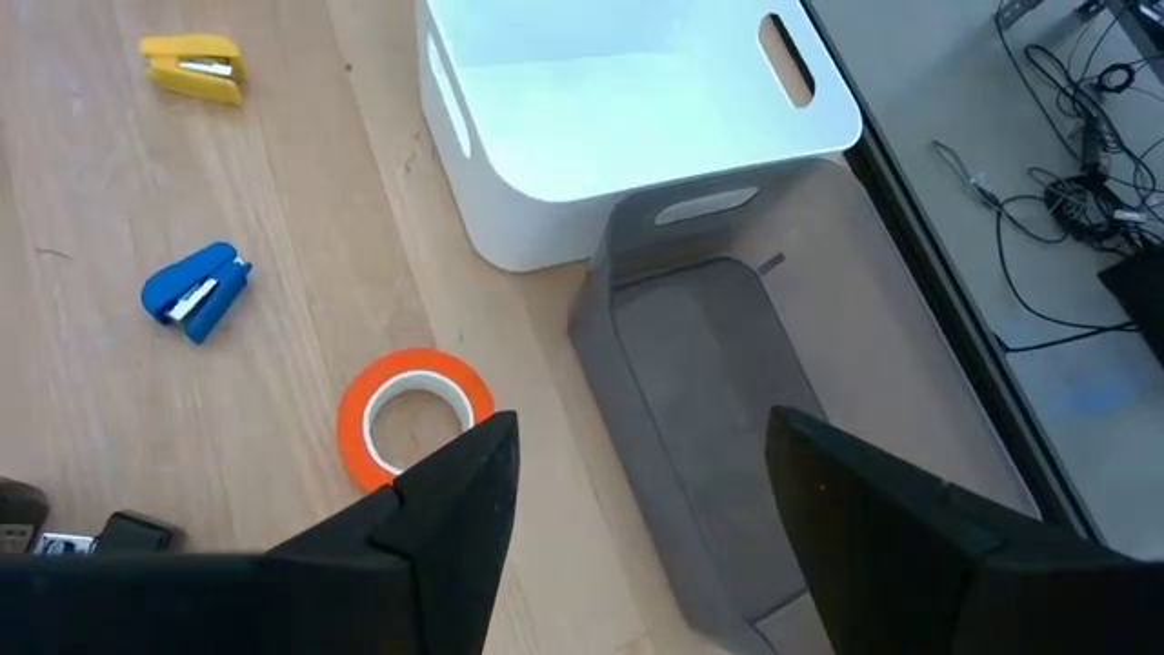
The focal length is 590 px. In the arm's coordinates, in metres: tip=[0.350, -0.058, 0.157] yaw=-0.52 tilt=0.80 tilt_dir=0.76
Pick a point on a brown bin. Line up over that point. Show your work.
Brown bin: pixel (730, 410)
Where the gripper would land: (503, 515)
Offset right in the image ≈ 0.116 m
Offset up in the image ≈ 0.056 m
Image right, in the arm's axes = (cos(yaw), sin(yaw)) = (cos(-0.52), sin(-0.52)) = (0.868, -0.497)
Image up, in the arm's axes = (-sin(yaw), cos(yaw)) = (0.497, 0.868)
Move = offset right × image right + offset up × image up = 0.116 × (0.868, -0.497) + 0.056 × (0.497, 0.868) = (0.129, -0.009) m
Goal = tip + move = (0.350, -0.058) + (0.129, -0.009) = (0.479, -0.067) m
Length of the move = √(0.129² + (-0.009)²) = 0.129 m
Lined up before moving (within 0.02 m)? 0.129 ≥ 0.02, so no
